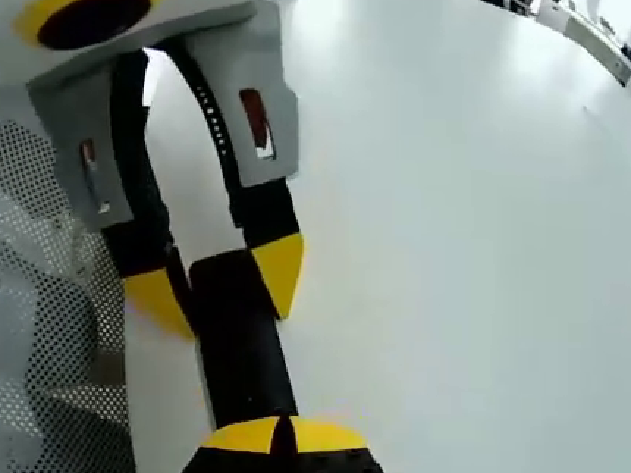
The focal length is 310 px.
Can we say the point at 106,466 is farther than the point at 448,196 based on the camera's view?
No

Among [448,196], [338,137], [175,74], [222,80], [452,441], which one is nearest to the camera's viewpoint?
[222,80]

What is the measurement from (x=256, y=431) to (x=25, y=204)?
19.3 centimetres

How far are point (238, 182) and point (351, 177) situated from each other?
103 millimetres

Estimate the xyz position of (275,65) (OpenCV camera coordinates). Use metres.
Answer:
(-0.012, -0.058, 0.091)

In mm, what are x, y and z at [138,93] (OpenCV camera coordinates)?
(-63, -56, 92)

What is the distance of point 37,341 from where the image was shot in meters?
0.113

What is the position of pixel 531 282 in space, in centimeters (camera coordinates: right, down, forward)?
(14.1, 2.4, 16.2)

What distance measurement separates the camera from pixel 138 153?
0.098 metres

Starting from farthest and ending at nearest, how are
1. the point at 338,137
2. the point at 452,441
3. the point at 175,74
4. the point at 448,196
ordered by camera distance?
the point at 175,74 > the point at 338,137 > the point at 448,196 > the point at 452,441

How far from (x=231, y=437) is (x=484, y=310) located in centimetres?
14.5

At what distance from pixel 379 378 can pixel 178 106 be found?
26.0cm

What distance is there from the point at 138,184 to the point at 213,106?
3.9 centimetres

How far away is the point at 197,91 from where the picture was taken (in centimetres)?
9.5

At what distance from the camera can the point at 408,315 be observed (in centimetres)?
15.1

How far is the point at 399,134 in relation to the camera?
0.218m

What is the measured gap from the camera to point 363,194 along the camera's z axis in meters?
0.188

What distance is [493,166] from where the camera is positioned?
20.8cm

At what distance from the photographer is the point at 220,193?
0.614 ft

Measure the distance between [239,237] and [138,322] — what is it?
0.248 feet

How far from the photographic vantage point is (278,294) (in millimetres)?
131

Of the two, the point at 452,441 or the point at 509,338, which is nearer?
the point at 452,441
